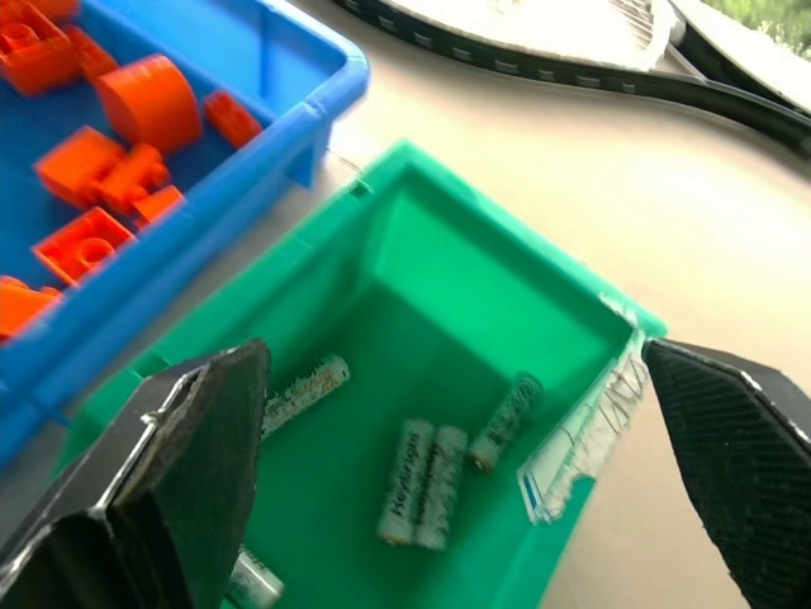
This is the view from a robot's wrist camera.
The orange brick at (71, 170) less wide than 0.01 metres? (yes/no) No.
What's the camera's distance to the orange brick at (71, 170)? The orange brick at (71, 170) sits about 209 millimetres away.
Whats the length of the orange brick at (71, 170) Somewhere around 33 millimetres.
